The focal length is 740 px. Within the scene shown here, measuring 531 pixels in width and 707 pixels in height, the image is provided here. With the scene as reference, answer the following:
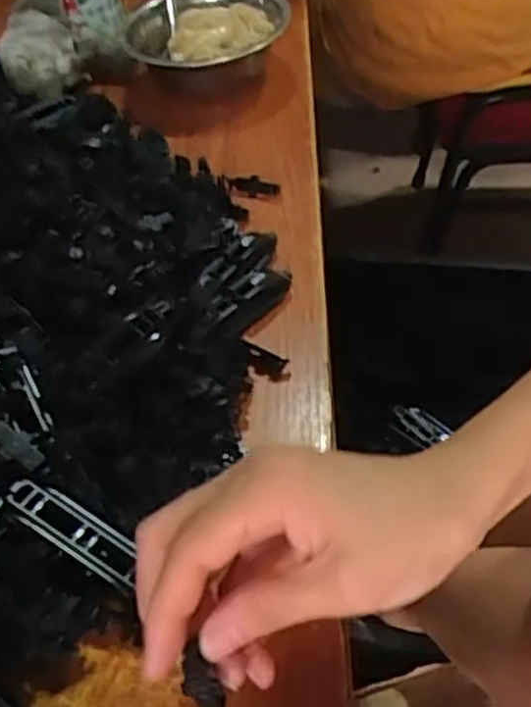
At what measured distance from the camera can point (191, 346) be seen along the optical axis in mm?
393

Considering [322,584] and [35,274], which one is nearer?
[322,584]

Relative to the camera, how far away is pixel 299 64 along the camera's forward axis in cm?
61.4

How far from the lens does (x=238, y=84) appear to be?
0.58m

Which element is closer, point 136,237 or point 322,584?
point 322,584

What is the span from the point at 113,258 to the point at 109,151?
0.12 m

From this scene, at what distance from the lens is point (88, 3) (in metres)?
0.63

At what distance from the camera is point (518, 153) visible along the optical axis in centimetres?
99.4

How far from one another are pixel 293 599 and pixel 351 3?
2.694ft

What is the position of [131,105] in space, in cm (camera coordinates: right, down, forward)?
(-10.5, -19.3, 58.8)

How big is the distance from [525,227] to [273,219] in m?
0.69

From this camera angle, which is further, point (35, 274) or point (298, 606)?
point (35, 274)

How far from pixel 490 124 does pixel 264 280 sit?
0.65m

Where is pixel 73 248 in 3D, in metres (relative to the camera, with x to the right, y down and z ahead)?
(-0.100, -0.054, 0.389)

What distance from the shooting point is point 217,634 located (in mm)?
243

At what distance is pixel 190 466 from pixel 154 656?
0.373 feet

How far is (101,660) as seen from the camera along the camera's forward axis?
0.30 meters

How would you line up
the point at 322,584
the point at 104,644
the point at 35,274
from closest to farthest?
1. the point at 322,584
2. the point at 104,644
3. the point at 35,274

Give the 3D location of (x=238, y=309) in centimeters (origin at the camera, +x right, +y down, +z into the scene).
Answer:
(-1.5, -2.4, 41.1)

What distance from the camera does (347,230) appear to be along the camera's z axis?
141.6 cm

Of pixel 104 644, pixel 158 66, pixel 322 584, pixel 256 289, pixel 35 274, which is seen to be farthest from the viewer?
pixel 158 66

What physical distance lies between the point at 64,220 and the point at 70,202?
15 millimetres

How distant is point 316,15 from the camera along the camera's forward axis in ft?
2.92
